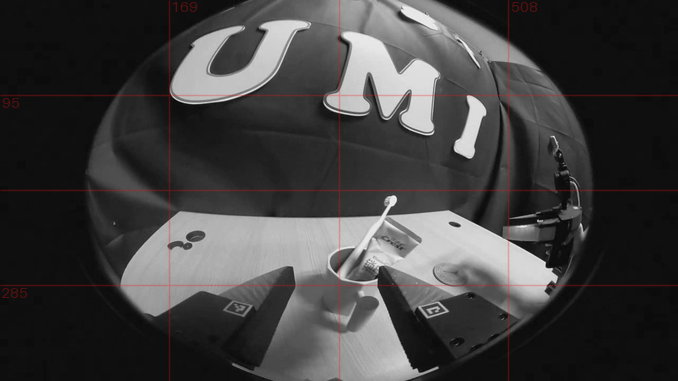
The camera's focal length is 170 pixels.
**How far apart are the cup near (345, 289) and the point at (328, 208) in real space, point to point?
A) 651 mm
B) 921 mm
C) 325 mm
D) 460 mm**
C

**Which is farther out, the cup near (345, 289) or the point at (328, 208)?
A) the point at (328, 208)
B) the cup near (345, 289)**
A

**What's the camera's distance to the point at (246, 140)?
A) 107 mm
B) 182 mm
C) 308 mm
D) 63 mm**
C

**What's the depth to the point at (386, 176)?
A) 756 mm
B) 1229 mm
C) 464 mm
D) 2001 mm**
C

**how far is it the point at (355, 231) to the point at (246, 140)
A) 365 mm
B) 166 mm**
A

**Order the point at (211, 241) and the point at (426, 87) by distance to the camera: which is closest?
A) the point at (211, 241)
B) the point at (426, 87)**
A

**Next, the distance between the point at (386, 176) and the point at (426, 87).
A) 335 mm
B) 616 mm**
A

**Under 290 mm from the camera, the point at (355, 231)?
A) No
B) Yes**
A

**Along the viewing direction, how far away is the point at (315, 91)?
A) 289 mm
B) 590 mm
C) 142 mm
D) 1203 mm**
A

